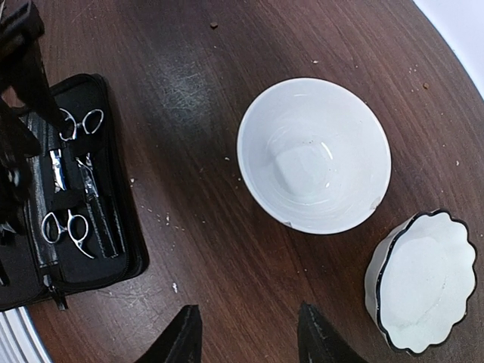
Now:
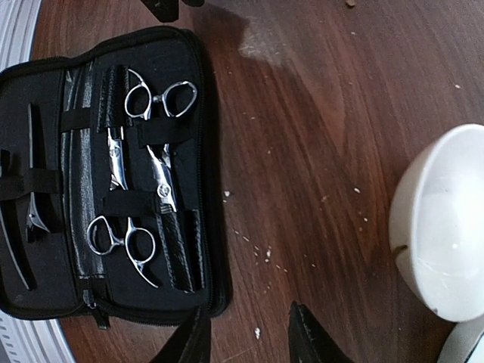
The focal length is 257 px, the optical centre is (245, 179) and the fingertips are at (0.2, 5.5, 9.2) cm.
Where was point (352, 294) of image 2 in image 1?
[244, 242]
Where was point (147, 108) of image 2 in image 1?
[74, 132]
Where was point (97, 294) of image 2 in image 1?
[54, 278]
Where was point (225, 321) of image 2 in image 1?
[147, 279]
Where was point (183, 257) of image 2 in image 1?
[106, 228]
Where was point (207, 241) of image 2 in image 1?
[121, 215]
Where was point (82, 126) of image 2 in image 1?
[33, 154]
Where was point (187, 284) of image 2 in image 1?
[112, 249]
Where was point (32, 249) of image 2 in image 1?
[4, 252]
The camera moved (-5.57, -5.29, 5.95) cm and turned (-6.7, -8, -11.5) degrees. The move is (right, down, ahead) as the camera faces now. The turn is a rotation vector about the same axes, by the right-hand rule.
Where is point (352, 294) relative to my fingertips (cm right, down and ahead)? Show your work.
Match in image 1: (244, 242)
Lens distortion: too large to triangulate
Estimated depth ≈ 16.2 cm
Right of the camera ≈ 7.7 cm
Down from the camera ≈ 8.3 cm
Offset = (right, down, depth) - fingertips = (7.7, 8.3, 16.2) - (0.2, 5.5, 9.2) = (7.5, 2.8, 7.0) cm
Between the fingers? no
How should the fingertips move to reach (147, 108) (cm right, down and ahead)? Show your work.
Match in image 1: (74, 132)
Lens distortion: too large to triangulate
Estimated depth ≈ 16.4 cm
Right of the camera ≈ -6.8 cm
Down from the camera ≈ -4.9 cm
Offset = (right, down, depth) - fingertips = (-6.8, -4.9, 16.4) - (0.2, 5.5, 9.2) = (-7.0, -10.4, 7.2) cm
Between the fingers? no
